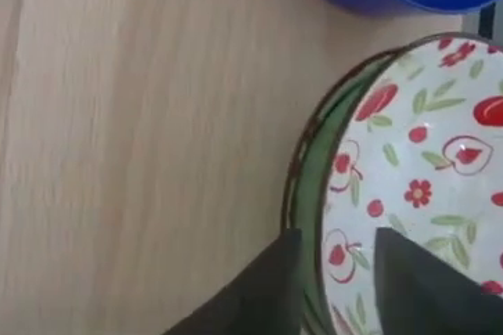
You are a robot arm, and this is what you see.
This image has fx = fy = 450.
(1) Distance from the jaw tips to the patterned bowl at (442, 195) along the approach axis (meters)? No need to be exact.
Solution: Approx. 0.07 m.
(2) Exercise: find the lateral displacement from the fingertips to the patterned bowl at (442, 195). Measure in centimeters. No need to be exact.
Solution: 5 cm to the right to line up with the patterned bowl at (442, 195).
